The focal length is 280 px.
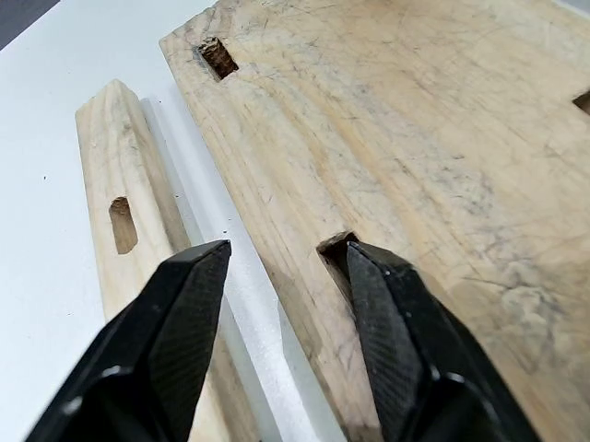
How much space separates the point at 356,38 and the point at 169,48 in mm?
109

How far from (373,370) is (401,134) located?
0.283 ft

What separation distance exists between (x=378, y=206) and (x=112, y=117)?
15.5 cm

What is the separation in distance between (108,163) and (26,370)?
0.11 meters

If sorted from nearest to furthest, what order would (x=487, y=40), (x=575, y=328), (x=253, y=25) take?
(x=575, y=328) → (x=487, y=40) → (x=253, y=25)

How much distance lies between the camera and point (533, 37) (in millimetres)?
107

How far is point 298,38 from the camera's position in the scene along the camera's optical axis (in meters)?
0.14

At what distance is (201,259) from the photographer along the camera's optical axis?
7.8cm

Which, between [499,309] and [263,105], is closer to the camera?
[499,309]

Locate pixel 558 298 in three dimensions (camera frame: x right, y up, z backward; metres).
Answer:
(0.075, -0.018, -0.079)

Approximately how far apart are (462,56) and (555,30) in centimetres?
3.3

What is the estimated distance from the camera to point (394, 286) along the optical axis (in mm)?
66

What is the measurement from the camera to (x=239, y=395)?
0.326 ft

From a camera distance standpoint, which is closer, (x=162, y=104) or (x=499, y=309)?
(x=499, y=309)

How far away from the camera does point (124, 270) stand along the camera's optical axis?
0.11 metres

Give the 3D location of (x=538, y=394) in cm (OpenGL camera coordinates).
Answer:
(6.5, -4.2, -7.3)

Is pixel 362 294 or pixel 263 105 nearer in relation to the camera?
pixel 362 294

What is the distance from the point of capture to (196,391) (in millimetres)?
73

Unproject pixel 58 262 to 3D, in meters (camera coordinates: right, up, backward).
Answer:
(-0.133, -0.016, -0.156)

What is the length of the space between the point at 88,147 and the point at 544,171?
0.677 ft

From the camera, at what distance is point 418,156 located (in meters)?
0.10

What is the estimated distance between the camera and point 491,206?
0.09m

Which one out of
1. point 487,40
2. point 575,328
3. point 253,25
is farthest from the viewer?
point 253,25
